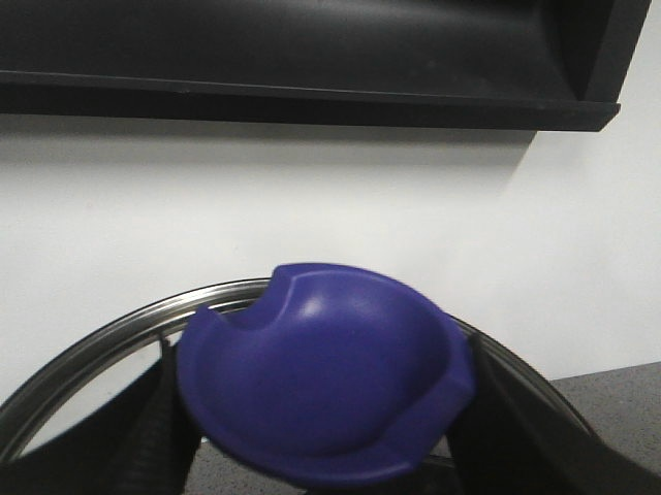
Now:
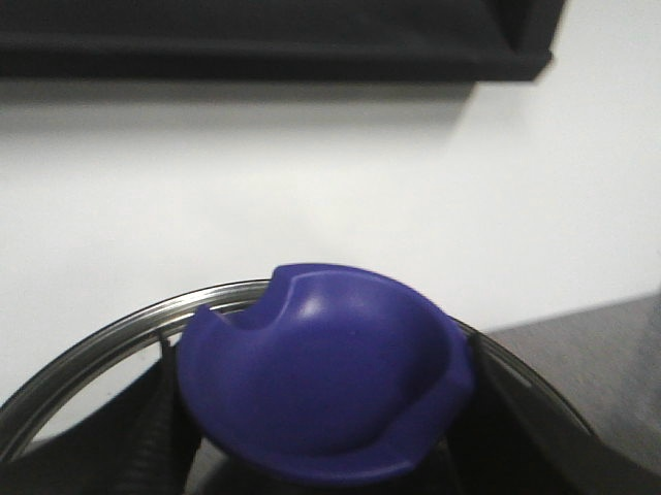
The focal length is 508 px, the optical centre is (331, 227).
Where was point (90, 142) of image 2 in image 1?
[168, 176]
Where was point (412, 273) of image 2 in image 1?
[465, 318]
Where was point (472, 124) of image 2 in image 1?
[532, 170]
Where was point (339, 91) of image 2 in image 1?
[401, 135]
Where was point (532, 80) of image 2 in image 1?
[598, 131]
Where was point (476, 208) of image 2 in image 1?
[533, 255]
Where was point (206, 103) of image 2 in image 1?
[275, 143]
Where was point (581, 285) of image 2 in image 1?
[641, 340]
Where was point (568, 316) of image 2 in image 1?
[626, 372]
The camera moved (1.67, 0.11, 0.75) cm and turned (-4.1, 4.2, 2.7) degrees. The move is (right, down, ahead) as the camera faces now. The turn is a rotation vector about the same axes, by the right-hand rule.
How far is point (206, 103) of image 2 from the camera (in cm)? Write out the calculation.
Match in image 1: (275, 143)
Lens distortion: small
Without the rotation = (275, 143) rotated by (4.1, -4.2, -2.7) degrees = (231, 108)
Shift in x = 231 - 206 = 25 px
Pixels from centre = 231 - 331 = -100 px
Depth = (focal length * move right - pixels from centre * move ahead) / shift = (508 * 1.67 - (-100) * 0.75) / 25 = (848.36 - (-75)) / 25 = 923.36 / 25 = 36.9 cm
